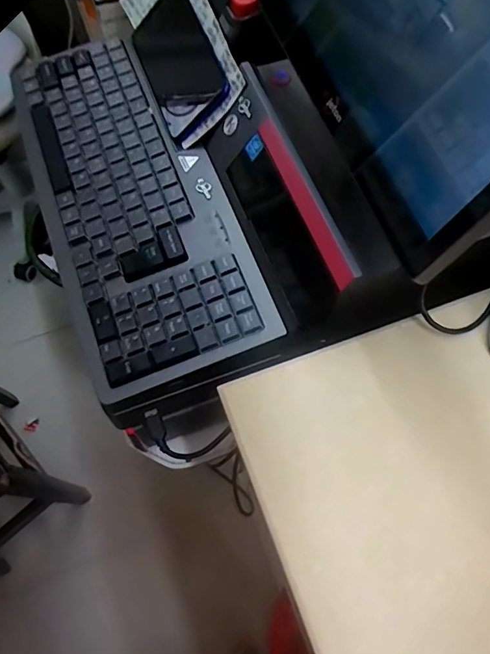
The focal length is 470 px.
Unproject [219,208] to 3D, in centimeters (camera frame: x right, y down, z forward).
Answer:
(-2.2, -10.7, 42.5)

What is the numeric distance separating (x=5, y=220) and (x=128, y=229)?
106.1 centimetres

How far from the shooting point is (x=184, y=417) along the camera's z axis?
0.47 meters

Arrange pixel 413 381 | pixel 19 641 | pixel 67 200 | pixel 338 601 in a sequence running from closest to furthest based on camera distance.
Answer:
pixel 338 601 → pixel 413 381 → pixel 67 200 → pixel 19 641

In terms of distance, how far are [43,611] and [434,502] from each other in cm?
105.8

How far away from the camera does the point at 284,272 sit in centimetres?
38.4

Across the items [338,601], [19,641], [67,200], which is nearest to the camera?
[338,601]

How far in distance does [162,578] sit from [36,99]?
1.02 metres

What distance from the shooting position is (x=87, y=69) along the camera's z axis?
1.551 feet

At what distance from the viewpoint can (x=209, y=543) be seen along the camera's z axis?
1.09 meters

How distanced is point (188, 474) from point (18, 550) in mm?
423

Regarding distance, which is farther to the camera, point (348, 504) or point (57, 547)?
point (57, 547)

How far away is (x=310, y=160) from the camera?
0.38 m

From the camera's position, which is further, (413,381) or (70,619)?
(70,619)

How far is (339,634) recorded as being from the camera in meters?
0.29

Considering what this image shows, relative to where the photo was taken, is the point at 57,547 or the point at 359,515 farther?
the point at 57,547

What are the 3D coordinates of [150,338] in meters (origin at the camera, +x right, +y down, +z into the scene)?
(-0.077, 0.010, 0.381)

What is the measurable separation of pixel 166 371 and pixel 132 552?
89.3cm

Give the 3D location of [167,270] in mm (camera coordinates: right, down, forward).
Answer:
(-66, -48, 402)

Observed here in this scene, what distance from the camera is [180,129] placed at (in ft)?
1.51

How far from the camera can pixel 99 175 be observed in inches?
17.45

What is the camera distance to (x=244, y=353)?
38.3 centimetres

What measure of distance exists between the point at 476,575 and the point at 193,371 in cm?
24.7
